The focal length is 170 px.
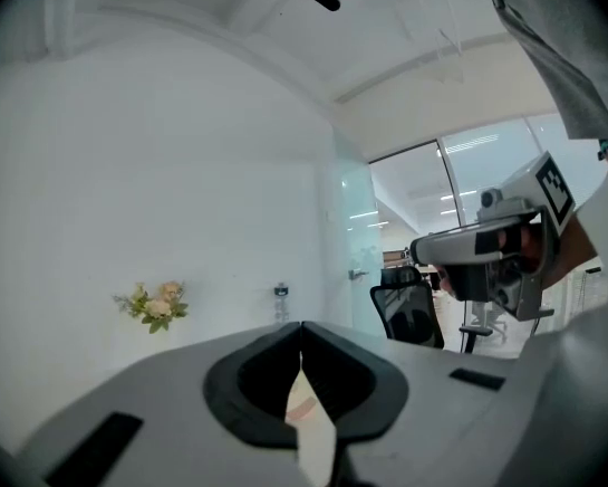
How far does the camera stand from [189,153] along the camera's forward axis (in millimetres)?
578

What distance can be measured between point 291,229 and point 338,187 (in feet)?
2.395

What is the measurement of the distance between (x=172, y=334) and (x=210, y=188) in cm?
60.1

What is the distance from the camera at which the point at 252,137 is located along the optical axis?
2.728 ft

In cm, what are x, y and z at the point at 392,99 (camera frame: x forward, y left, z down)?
(163.7, -115.7, -184.9)

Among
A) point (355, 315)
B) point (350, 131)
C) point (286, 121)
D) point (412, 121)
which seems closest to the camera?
point (286, 121)

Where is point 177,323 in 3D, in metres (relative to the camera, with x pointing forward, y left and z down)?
(0.490, 0.456, 0.294)

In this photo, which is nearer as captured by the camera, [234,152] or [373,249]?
[234,152]

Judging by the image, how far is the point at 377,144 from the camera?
1.847m

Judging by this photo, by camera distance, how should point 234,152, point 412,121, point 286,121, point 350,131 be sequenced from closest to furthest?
point 234,152 < point 286,121 < point 412,121 < point 350,131

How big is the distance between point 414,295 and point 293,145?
1437mm

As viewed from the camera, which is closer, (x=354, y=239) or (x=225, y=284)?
(x=225, y=284)

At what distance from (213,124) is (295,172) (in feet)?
1.845

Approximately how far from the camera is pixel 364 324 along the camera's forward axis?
1503mm

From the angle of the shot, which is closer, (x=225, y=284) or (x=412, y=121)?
(x=225, y=284)

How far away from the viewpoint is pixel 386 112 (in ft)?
5.632

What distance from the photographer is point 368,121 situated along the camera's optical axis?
187.3 centimetres

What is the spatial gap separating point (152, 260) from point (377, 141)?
2.429 metres

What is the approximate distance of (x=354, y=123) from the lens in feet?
6.529

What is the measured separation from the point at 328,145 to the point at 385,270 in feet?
4.001

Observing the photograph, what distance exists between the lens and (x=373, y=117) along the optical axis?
6.011ft

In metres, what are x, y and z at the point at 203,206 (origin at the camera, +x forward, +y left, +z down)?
(0.619, 0.412, -0.154)

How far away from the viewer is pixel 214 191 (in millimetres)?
659
